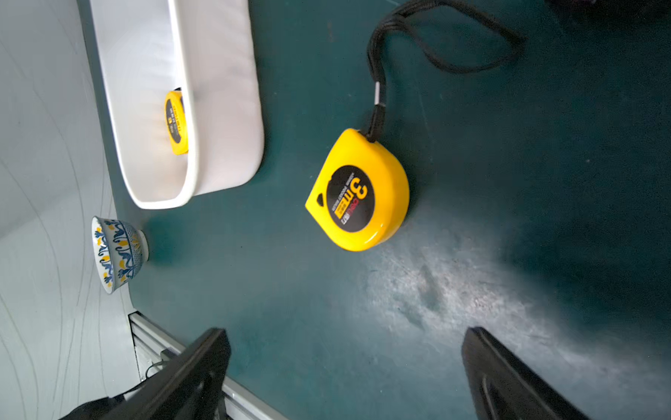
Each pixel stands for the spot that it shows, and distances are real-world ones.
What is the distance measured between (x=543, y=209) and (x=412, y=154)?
6.5 centimetres

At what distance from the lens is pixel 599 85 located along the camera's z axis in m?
0.094

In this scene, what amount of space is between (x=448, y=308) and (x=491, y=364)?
2.60 inches

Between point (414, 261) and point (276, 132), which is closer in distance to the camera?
point (414, 261)

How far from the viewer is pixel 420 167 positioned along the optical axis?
0.141 meters

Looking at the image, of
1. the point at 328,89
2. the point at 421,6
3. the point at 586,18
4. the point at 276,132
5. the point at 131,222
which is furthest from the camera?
the point at 131,222

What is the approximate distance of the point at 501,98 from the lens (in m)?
0.114

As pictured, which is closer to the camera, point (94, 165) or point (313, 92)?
point (313, 92)

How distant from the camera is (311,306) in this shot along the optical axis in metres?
0.212

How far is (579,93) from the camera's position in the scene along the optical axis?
0.321 ft

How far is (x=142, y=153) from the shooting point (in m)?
0.251

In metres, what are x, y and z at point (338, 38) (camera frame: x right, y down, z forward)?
(0.002, -0.105, 0.161)

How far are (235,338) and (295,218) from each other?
179mm

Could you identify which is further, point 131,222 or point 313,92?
point 131,222

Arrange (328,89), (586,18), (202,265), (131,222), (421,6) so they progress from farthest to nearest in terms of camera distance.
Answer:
(131,222), (202,265), (328,89), (421,6), (586,18)

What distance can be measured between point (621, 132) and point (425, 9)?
0.100m

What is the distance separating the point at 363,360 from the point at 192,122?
0.189 meters

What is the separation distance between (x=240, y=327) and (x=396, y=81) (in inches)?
10.98

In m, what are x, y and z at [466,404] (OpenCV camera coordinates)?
(0.074, 0.103, 0.145)

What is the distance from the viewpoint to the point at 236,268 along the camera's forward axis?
0.911 feet

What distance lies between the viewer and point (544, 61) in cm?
10.3

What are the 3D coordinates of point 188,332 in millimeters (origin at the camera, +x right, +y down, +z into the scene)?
(-217, 168, 382)

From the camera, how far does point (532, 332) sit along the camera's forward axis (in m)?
0.120
